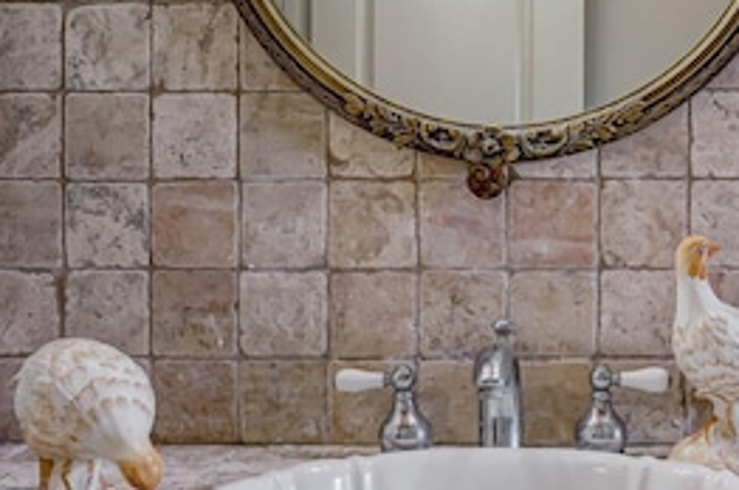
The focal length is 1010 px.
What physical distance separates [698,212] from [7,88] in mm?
784

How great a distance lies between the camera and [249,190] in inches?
45.8

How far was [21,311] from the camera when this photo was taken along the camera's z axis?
4.00ft

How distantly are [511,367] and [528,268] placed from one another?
0.13 m

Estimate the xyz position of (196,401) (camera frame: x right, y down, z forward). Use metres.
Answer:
(-0.19, 0.17, 1.19)

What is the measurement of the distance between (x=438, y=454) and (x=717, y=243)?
38cm

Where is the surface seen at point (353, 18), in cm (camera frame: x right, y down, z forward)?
(-1, -25, 112)

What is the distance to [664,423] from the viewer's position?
3.58 feet

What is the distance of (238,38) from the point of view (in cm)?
116

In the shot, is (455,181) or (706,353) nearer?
(706,353)

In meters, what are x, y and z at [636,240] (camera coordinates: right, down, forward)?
(0.30, 0.00, 1.09)

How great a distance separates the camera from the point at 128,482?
0.87m

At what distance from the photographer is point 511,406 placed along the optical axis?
102cm

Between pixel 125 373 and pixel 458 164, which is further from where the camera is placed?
pixel 458 164

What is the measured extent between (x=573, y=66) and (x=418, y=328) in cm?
34

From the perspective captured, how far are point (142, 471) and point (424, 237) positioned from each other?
43 centimetres

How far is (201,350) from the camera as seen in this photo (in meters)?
1.18

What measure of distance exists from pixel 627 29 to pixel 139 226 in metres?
0.58

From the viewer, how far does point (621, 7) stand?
107cm

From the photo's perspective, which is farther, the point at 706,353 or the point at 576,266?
the point at 576,266

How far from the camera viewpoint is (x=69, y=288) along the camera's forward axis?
121 cm
